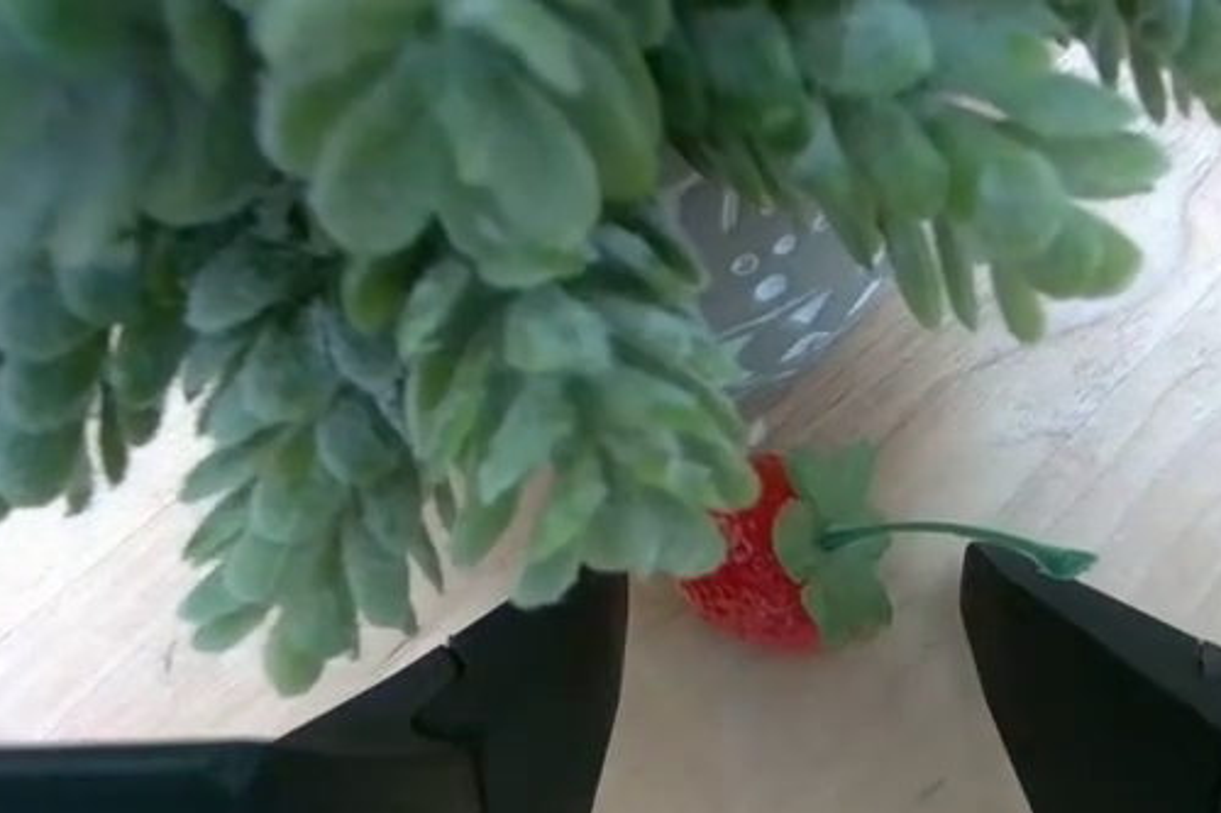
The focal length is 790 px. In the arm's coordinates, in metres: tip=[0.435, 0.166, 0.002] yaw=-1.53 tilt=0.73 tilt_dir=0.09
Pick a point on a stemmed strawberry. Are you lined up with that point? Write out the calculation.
Stemmed strawberry: at (760, 582)
Going straight down, the gripper lands at: (802, 584)
Gap right in the picture ~ -0.005 m
Gap up in the picture ~ 0.000 m
Picture right, in the arm's axes = (cos(yaw), sin(yaw)) = (cos(-1.53), sin(-1.53)) = (0.041, -0.999)
Picture up, in the arm's axes = (-sin(yaw), cos(yaw)) = (0.999, 0.041)
Move = gap right * picture right + gap up * picture up = -0.005 * (0.041, -0.999) + 0.000 * (0.999, 0.041) = (0.000, 0.005) m
Target = tip + move = (0.435, 0.166) + (0.000, 0.005) = (0.435, 0.171) m
Distance to move = sqrt(0.000**2 + 0.005**2) = 0.005 m
Lined up (within 0.02 m)? 0.005 < 0.02, so yes
